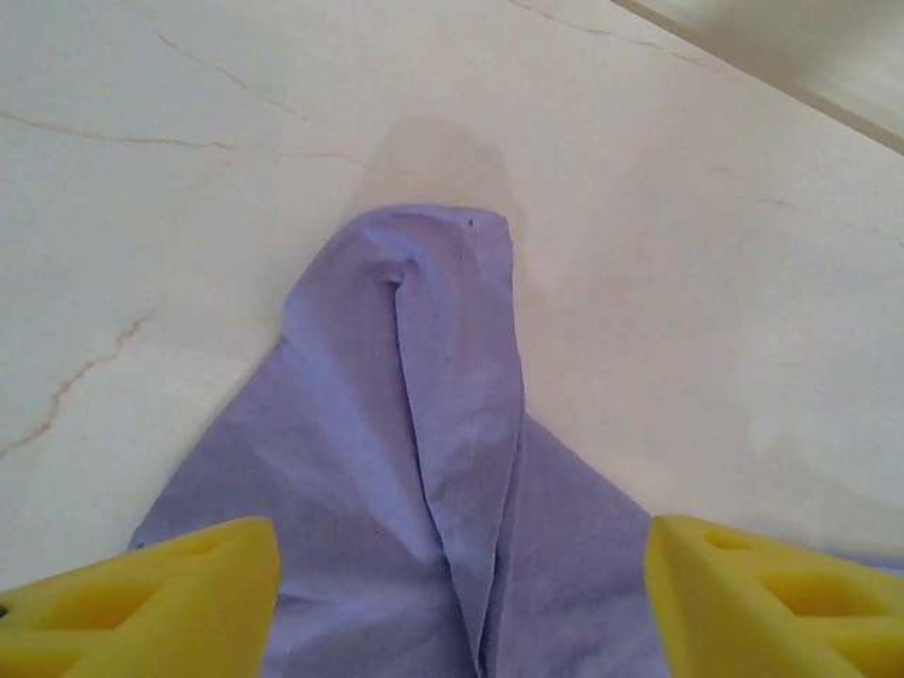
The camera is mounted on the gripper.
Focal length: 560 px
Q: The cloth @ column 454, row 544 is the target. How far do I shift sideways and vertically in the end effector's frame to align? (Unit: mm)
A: To center the cloth @ column 454, row 544 on the tool axis, the gripper moves 2 mm to the left and 74 mm down.
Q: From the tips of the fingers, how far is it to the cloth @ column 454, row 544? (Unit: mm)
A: Right now, the cloth @ column 454, row 544 is 103 mm from the gripper tips.
